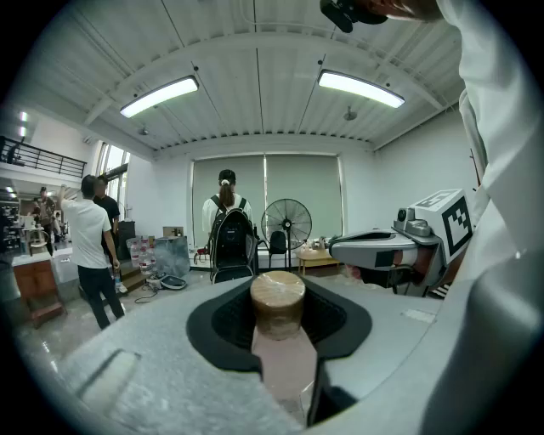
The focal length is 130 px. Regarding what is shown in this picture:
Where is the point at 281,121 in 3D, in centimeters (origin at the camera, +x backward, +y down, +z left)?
(-209.2, -173.6, -15.3)

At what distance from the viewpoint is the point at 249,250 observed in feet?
3.258

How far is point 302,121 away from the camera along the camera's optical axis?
2.075 meters

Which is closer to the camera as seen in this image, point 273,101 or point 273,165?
point 273,101

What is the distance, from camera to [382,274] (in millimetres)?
134

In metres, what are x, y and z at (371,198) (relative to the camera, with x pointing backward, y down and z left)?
(-2.605, -0.384, -2.307)

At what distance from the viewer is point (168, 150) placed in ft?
7.801

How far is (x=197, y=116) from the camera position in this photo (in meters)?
1.672

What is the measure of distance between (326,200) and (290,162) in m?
1.172

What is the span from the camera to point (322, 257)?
7.097 ft

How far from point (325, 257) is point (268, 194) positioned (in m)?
1.694

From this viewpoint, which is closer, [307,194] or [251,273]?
[251,273]

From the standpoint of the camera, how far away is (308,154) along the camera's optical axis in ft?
8.898

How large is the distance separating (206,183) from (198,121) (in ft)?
4.240

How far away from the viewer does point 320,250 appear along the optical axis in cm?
248.6

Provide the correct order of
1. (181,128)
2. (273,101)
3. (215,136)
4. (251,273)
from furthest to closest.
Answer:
(215,136), (181,128), (273,101), (251,273)

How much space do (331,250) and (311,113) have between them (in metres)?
2.515

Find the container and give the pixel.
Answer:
(278, 298)
